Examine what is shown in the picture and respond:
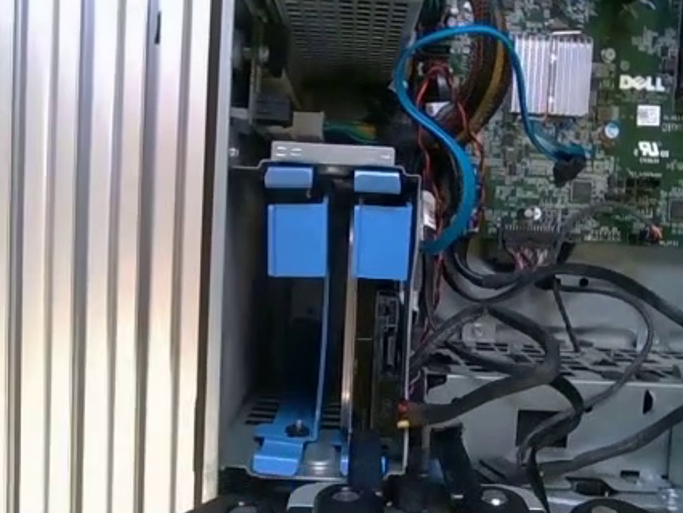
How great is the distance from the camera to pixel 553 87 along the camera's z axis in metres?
0.352

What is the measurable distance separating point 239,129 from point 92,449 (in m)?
0.248

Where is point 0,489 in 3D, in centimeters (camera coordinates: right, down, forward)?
(-20.5, 14.0, 38.1)

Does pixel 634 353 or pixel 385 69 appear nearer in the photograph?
pixel 385 69

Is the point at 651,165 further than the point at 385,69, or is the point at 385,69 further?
the point at 651,165

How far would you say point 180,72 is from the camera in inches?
14.77

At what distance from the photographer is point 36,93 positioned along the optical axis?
0.372 meters

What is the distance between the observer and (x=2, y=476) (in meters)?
0.381

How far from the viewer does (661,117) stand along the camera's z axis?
14.14 inches

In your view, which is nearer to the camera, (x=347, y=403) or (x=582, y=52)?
(x=347, y=403)

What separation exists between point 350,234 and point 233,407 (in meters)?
0.092

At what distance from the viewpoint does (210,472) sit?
0.220m

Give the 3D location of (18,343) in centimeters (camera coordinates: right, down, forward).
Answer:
(-19.3, 5.2, 38.1)

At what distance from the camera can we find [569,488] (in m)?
0.277

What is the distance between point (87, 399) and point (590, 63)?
1.151 feet

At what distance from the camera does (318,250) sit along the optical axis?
0.227m

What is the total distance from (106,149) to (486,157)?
22.1 centimetres

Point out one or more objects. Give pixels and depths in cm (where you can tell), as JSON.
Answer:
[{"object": "blue cable", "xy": [512, 64]}, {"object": "disk", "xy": [372, 343], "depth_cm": 23.4}, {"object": "dark wire connector", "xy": [438, 414]}]
